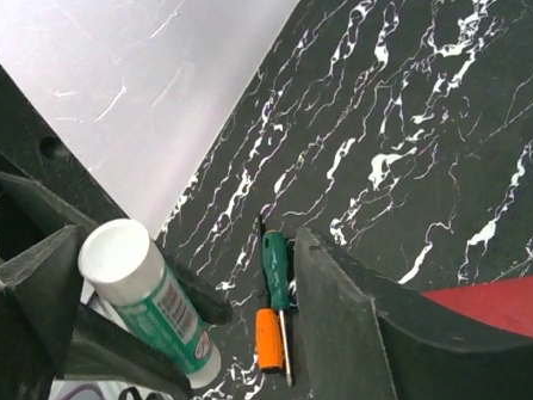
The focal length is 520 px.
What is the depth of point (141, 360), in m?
0.16
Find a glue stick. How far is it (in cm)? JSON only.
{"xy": [123, 268], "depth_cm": 13.0}
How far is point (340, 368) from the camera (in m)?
0.10
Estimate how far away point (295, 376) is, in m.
0.52
